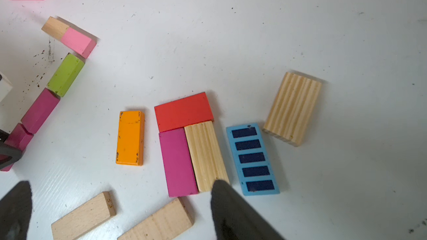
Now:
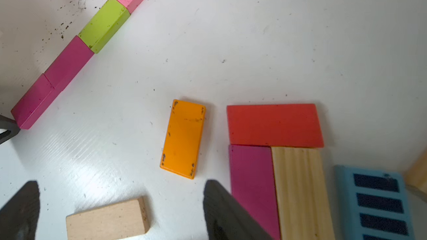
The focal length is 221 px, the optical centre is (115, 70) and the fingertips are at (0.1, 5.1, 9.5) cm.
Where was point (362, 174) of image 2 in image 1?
[236, 129]
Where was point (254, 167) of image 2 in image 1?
[175, 144]
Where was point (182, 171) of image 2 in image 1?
[131, 161]
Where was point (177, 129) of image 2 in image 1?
[124, 132]
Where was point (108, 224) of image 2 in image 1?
[83, 218]
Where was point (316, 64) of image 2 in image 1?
[206, 66]
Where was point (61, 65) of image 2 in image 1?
[33, 112]
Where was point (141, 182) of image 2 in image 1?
[106, 181]
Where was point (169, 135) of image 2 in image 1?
[119, 137]
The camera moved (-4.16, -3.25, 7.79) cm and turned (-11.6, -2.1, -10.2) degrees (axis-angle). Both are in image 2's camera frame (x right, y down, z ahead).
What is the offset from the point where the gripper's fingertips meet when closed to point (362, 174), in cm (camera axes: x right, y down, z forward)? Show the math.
Match in image 1: (236, 129)
Lens distortion: small
With the camera's turn undone = (236, 129) rotated by (11.6, 2.1, 10.2) degrees = (233, 104)
Disparity in x = 233 - 362 = -129 px
Pixels from centre = 233 - 115 = 118 px
Depth = (focal length * move right - pixels from centre * move ahead) / disparity = (221 * (-4.16) - 118 * 7.79) / (-129) = (-919.36 - 919.22) / (-129) = -1838.58 / (-129) = 14.3 cm
Right of the camera: about 16.0 cm
Down from the camera: about 6.3 cm
From the fingertips = (right, down, depth) - fingertips = (16.0, 6.3, 14.3) - (0.1, 5.1, 9.5) = (15.9, 1.2, 4.8) cm
If I closed now, would that point be between the fingertips? no
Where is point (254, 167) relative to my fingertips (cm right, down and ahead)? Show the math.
Match in image 1: (175, 144)
Lens distortion: small
With the camera's turn undone = (175, 144) rotated by (11.6, 2.1, 10.2) degrees = (171, 107)
Disparity in x = 171 - 254 = -83 px
Pixels from centre = 171 - 115 = 56 px
Depth = (focal length * move right - pixels from centre * move ahead) / disparity = (221 * (-4.16) - 56 * 7.79) / (-83) = (-919.36 - 436.24) / (-83) = -1355.6 / (-83) = 16.3 cm
Right of the camera: about 10.1 cm
Down from the camera: about 6.7 cm
From the fingertips = (right, down, depth) - fingertips = (10.1, 6.7, 16.3) - (0.1, 5.1, 9.5) = (10.0, 1.6, 6.8) cm
If I closed now, would that point be between the fingertips? no
